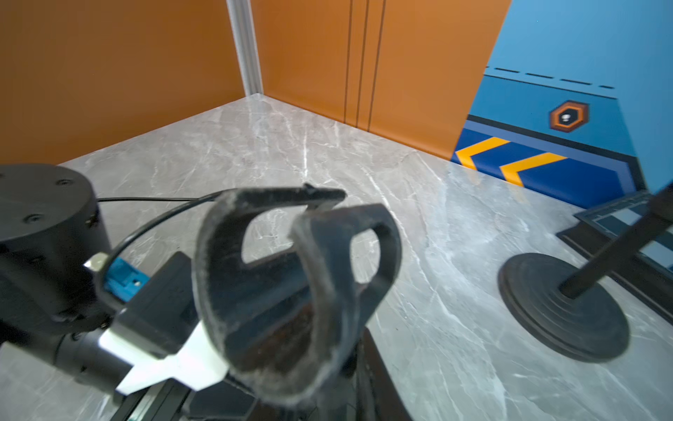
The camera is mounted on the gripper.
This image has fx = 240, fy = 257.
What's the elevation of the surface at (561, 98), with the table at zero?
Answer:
12.9 centimeters
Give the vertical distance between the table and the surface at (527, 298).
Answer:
1.8 centimeters
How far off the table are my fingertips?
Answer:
15.0 centimeters
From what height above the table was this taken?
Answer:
25.1 centimeters
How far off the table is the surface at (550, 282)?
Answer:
2.1 centimeters
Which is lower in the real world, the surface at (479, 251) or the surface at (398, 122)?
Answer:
the surface at (479, 251)
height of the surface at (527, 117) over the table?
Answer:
9.5 centimeters
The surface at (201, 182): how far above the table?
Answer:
0.0 centimeters
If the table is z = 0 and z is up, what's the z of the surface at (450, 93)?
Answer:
10.4 centimeters
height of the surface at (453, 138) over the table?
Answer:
2.7 centimeters
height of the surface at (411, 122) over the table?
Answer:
3.3 centimeters
